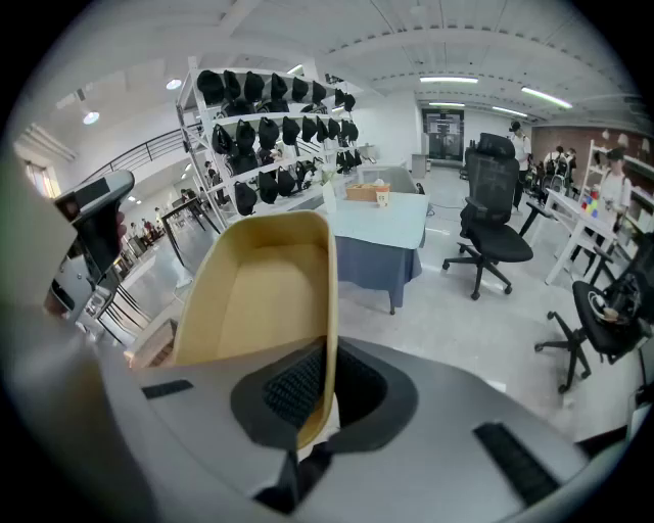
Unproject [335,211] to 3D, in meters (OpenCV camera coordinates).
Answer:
(0.042, -0.343, 1.022)

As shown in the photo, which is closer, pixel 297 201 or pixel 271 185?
pixel 271 185

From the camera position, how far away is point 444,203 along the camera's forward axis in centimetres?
242.5

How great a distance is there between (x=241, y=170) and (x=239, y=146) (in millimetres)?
258

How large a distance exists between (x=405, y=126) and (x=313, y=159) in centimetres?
480.6

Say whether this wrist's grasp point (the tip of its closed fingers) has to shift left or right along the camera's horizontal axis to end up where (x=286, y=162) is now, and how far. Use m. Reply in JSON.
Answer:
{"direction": "left", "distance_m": 0.381}

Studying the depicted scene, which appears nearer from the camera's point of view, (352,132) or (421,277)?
(421,277)

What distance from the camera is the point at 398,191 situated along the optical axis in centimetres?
145.6

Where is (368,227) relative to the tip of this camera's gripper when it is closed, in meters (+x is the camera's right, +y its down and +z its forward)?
(0.205, -0.232, 0.658)

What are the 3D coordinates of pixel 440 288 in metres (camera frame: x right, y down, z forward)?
(0.953, 0.225, 1.147)

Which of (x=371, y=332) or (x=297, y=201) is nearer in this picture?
(x=371, y=332)

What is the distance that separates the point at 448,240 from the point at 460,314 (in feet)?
3.430

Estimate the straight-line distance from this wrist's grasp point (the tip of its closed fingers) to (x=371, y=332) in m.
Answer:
1.057

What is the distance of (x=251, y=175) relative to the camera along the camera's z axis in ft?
3.391

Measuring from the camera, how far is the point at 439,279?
4.020 ft

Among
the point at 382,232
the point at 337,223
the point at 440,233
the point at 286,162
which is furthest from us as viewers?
the point at 440,233

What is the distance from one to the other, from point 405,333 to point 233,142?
1.795 m

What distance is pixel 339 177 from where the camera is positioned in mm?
2033

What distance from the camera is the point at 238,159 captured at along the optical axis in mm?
1032

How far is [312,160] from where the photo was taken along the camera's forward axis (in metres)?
1.457

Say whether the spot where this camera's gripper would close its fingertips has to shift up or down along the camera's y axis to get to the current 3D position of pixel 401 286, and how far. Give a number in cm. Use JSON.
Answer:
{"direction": "down", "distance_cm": 6.8}

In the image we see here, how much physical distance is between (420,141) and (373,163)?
12.549ft

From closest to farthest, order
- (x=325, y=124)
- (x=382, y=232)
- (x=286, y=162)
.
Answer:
1. (x=382, y=232)
2. (x=286, y=162)
3. (x=325, y=124)

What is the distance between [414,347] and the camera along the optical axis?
0.861 meters

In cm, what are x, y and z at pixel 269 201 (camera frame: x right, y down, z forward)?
(-51.0, -51.3, 121.1)

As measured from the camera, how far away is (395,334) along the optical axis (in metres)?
0.964

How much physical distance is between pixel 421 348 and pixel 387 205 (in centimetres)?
96.6
